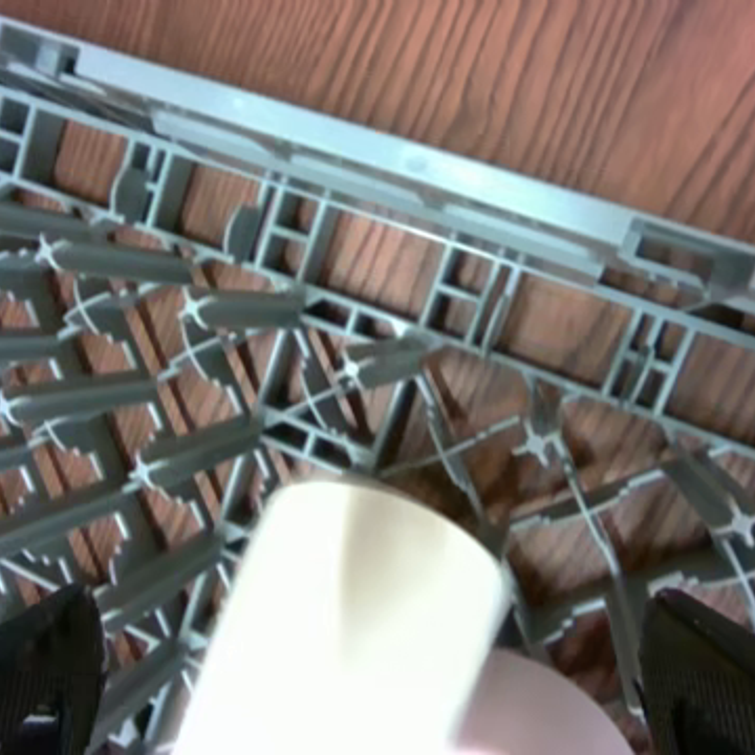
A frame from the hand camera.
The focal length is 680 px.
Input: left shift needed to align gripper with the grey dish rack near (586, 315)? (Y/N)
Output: N
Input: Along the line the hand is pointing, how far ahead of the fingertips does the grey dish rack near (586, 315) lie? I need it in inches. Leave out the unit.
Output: 6.5
